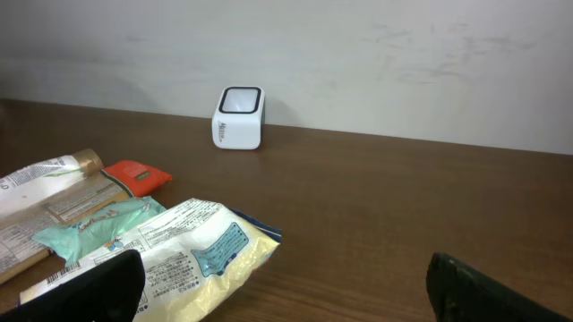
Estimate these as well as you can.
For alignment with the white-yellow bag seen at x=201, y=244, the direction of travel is left.
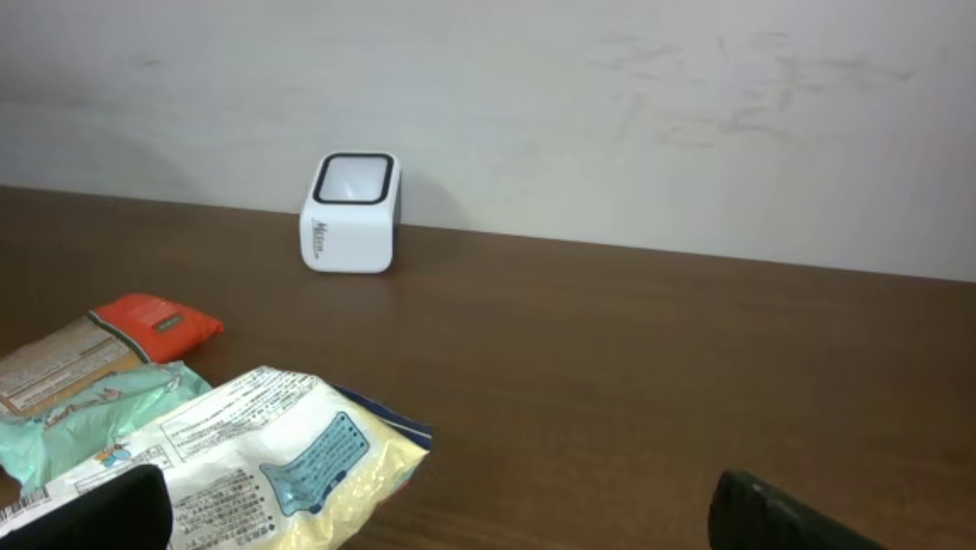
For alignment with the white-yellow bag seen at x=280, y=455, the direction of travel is left.
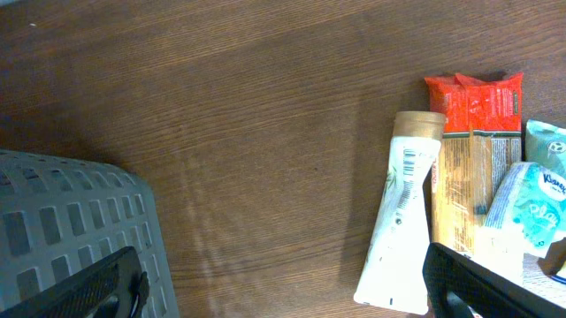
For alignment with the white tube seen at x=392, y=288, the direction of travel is right.
